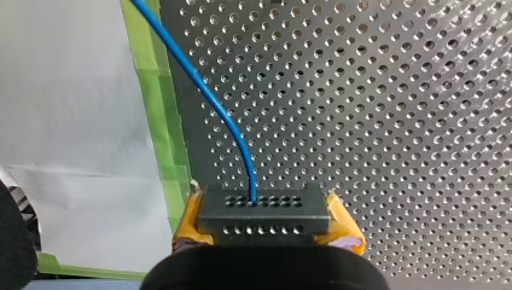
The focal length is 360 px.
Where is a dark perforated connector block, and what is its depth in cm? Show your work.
Pixel: (278, 220)
Opposite edges: (198, 215), (327, 213)
Apparent span = √((327 - 198)² + (215 - 213)²) = 129 px
Real span ≈ 4.3 cm
Distance from the camera = focal length · real span / apparent span = 360 · 4.3 / 129 = 12.0 cm
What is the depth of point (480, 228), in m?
0.44
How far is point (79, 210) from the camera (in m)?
0.57
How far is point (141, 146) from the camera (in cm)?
46.5
